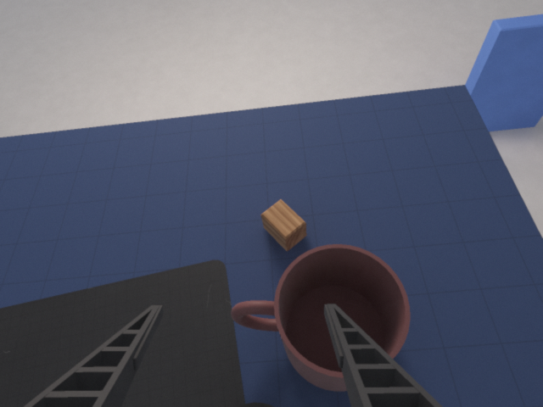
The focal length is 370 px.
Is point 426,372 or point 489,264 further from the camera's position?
point 489,264

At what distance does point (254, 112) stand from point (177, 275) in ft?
0.748

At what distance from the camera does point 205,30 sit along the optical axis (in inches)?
79.64

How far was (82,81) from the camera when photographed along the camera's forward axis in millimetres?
1885

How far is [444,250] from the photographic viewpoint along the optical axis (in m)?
0.344

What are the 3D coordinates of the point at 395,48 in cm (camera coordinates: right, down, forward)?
(60.6, -75.5, 178.2)

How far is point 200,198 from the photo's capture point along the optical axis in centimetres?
40.3

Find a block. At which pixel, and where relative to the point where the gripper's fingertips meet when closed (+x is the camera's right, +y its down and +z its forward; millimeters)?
(284, 225), offset (26, -33, 159)

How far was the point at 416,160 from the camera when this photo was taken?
40.2cm

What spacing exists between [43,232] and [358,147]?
0.362 m

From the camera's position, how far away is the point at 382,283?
0.274 meters

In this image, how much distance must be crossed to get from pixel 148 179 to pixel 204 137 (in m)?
0.085

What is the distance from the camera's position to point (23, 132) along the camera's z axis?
1.723 metres

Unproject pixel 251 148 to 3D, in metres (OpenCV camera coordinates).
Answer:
(-0.024, -0.065, 0.435)

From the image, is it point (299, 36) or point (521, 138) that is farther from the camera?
point (299, 36)

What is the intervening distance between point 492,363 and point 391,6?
2112 mm

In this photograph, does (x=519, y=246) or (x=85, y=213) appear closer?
(x=519, y=246)

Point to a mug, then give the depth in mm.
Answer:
(340, 286), 331 mm

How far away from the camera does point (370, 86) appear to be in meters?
1.661
